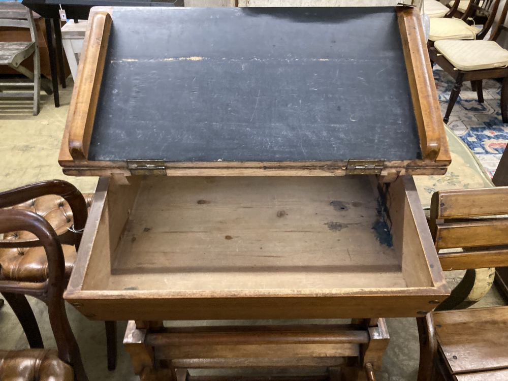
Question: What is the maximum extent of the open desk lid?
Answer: ~26 in

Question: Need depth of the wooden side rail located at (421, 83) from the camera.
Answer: ~37 in

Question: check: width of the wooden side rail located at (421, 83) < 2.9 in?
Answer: Yes

